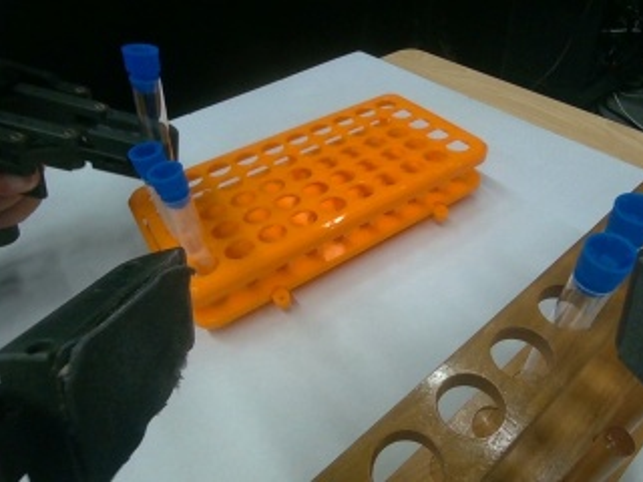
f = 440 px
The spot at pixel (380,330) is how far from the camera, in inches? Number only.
10.6
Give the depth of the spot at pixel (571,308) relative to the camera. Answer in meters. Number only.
0.152
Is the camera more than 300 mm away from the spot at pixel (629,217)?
no
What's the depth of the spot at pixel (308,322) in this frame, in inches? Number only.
11.1
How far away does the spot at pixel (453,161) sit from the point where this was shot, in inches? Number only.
12.2
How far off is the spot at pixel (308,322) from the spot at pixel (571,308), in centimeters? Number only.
16.6
